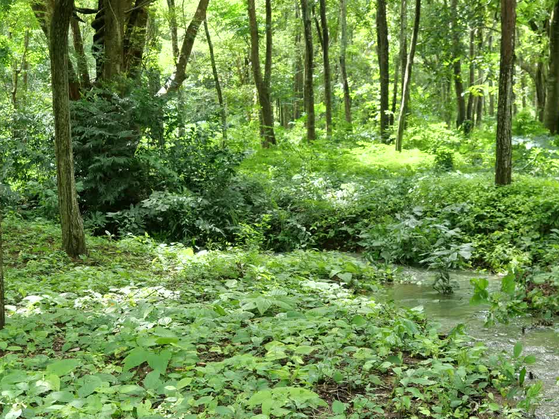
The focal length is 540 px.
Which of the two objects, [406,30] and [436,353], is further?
[406,30]

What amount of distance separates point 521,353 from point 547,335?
2.29 feet

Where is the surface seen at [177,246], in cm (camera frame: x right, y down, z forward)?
(-181, 66, 953)

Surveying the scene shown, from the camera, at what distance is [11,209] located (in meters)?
11.5

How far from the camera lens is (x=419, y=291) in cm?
769

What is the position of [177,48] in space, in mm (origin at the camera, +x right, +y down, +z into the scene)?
(-4230, -6685, 22291)

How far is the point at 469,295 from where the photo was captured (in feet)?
24.0

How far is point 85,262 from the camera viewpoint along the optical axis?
7837 millimetres

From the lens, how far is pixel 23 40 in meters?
23.4

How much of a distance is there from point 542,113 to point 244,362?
21632 millimetres

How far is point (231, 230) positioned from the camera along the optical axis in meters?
11.2

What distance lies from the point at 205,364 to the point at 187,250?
474 cm

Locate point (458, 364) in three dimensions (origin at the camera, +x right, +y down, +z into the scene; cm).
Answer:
(148, 128, 446)

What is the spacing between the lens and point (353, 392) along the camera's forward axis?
399 centimetres

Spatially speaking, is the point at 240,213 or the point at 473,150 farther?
the point at 473,150

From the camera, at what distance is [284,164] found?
1652cm

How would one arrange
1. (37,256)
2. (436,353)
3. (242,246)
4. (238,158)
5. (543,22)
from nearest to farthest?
(436,353), (37,256), (242,246), (238,158), (543,22)

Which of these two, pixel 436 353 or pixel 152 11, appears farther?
pixel 152 11

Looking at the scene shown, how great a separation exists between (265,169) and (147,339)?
12749mm

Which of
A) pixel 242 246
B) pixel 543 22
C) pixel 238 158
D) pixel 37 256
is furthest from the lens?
pixel 543 22

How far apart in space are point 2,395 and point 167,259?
5.12 meters

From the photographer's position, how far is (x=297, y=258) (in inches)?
335

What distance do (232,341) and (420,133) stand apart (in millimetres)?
16951
